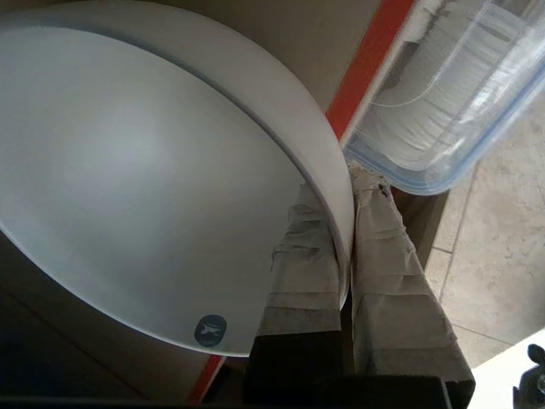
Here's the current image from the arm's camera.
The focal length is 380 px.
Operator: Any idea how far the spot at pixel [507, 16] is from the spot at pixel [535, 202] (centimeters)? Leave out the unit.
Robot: 42.7
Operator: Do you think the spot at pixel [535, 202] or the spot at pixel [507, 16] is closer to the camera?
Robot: spot at pixel [507, 16]
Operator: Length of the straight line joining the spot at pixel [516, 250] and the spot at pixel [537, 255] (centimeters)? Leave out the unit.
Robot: 3.3
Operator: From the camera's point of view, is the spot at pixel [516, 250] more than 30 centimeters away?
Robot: Yes.
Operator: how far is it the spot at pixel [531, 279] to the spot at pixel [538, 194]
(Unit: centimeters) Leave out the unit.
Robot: 17.3
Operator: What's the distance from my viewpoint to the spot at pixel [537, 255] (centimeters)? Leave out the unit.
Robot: 60.9
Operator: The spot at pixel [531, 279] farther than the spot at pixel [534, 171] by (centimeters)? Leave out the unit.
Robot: 9.0
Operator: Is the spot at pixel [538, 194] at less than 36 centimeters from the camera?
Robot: No.
